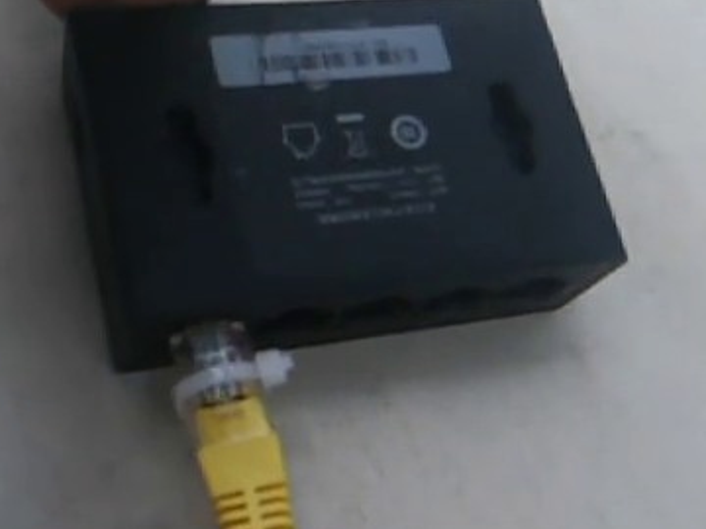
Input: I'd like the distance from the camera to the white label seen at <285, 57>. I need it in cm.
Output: 15.5 centimeters.
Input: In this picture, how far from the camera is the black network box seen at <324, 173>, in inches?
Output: 5.9 inches.
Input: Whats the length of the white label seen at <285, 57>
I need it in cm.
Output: 4.0 centimeters.
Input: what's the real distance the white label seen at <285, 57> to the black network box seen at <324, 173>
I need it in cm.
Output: 2.1 centimeters.
